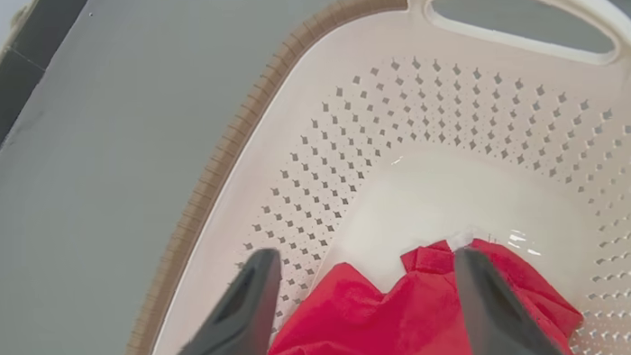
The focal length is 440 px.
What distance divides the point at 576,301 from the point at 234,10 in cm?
43.4

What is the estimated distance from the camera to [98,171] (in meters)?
0.490

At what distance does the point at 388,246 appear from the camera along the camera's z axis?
35.3 cm

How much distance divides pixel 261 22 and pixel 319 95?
24.7cm

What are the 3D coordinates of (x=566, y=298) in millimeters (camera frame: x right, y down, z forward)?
(179, 87, 289)

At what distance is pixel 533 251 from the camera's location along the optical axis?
31.2 cm

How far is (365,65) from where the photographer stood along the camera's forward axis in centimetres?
26.4

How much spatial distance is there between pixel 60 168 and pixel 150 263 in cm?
16.6

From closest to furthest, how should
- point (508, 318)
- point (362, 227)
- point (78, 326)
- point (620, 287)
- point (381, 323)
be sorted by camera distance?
point (508, 318), point (620, 287), point (381, 323), point (362, 227), point (78, 326)

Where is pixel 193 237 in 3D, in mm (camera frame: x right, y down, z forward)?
(-62, 31, 235)

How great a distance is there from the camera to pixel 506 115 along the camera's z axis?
0.268 meters

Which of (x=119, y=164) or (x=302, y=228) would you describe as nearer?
(x=302, y=228)

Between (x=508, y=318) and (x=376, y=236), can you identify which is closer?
(x=508, y=318)

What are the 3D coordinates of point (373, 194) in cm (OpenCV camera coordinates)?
(4.9, 1.4, 36.4)

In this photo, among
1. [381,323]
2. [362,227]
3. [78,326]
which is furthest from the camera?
[78,326]

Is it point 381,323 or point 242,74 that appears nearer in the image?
point 381,323

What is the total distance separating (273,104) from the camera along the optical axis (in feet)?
0.806

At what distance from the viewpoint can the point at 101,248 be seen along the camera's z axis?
18.10 inches

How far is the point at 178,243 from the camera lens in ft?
0.755

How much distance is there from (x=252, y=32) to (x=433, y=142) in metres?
0.242

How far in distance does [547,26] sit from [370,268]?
0.262 m

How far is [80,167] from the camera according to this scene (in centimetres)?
49.9

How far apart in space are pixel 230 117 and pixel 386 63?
0.231 metres
